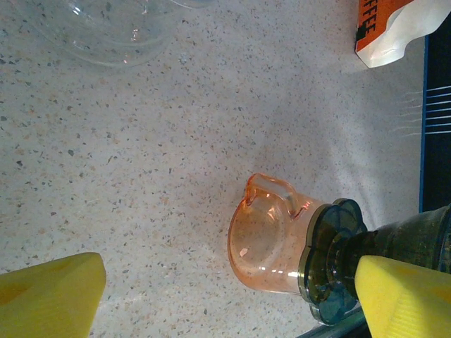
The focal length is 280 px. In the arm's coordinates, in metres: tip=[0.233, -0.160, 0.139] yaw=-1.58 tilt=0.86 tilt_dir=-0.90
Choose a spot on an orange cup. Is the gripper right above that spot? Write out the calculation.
Orange cup: at (272, 235)
Spot straight below the gripper: (105, 220)
Error right in the image ≈ 0.118 m
Error up in the image ≈ -0.019 m
Image right, in the arm's axes = (cos(yaw), sin(yaw)) = (cos(-1.58), sin(-1.58)) = (-0.009, -1.000)
Image up, in the arm's axes = (-sin(yaw), cos(yaw)) = (1.000, -0.009)
Move = error right * image right + error up * image up = 0.118 * (-0.009, -1.000) + (-0.019) * (1.000, -0.009) = (-0.020, -0.118) m
Goal = tip + move = (0.233, -0.160) + (-0.020, -0.118) = (0.213, -0.278) m
Length of the move = sqrt((-0.020)^2 + (-0.118)^2) = 0.120 m
Lined up (within 0.02 m)? 0.120 >= 0.02, so no
